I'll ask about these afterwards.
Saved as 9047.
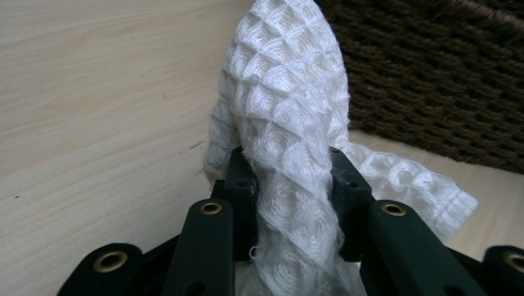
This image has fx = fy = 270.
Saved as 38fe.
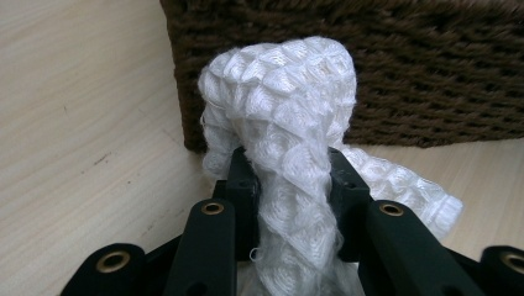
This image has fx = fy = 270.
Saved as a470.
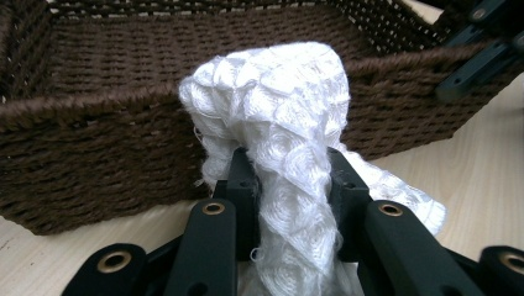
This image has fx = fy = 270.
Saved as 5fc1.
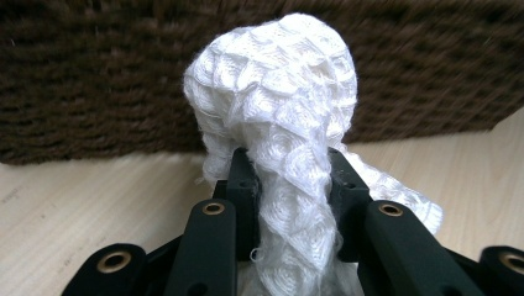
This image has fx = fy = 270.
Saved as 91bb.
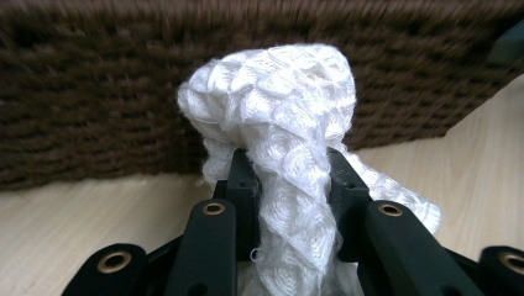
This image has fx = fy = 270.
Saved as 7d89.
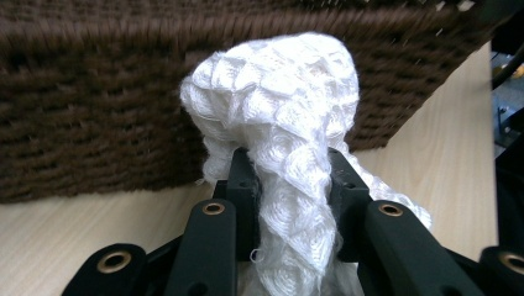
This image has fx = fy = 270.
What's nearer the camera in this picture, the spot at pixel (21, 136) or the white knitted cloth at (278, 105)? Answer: the white knitted cloth at (278, 105)
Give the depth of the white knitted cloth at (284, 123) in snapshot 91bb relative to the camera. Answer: about 7.6 centimeters
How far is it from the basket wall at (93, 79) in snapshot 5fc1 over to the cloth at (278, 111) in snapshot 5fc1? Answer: about 9.9 centimeters
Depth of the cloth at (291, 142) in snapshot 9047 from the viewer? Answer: about 7.7 centimeters
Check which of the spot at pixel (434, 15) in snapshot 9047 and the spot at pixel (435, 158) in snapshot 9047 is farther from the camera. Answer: the spot at pixel (435, 158) in snapshot 9047
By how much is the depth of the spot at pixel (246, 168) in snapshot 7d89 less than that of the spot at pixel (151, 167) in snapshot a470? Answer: 7.4 centimeters
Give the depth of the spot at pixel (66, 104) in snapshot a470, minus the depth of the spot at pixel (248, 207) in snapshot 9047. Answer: 3.5 centimeters
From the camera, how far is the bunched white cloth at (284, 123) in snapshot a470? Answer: about 7.5 centimeters
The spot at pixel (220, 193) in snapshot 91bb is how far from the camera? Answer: about 8.5 centimeters
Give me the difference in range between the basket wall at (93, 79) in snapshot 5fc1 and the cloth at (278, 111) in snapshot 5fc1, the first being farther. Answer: about 4.8 centimeters
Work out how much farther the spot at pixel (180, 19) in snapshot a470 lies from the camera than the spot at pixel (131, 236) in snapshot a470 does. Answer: about 14.6 centimeters
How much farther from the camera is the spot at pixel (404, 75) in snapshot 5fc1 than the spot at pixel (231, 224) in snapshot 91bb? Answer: 9.1 centimeters
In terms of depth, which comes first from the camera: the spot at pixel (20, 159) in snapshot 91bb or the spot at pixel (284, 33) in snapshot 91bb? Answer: the spot at pixel (284, 33) in snapshot 91bb
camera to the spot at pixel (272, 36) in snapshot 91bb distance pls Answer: about 10.9 centimeters
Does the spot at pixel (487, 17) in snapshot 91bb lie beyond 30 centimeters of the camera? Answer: no
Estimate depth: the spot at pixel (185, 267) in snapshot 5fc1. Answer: about 5.1 centimeters
